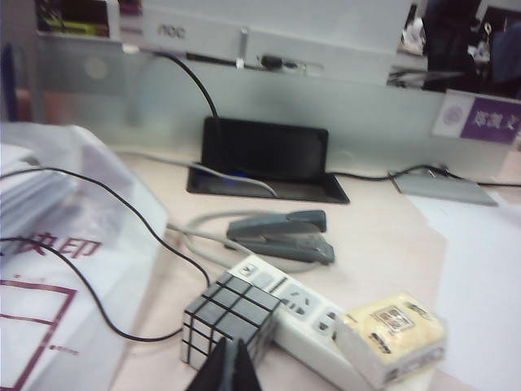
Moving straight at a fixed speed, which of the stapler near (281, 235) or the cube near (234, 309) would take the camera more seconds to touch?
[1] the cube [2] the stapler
2
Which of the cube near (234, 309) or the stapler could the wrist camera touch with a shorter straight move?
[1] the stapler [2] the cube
2
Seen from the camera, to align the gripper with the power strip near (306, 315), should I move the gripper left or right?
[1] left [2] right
2
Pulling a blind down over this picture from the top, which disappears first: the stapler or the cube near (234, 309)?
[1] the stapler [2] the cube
1
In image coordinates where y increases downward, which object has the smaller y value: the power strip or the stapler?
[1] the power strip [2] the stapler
2
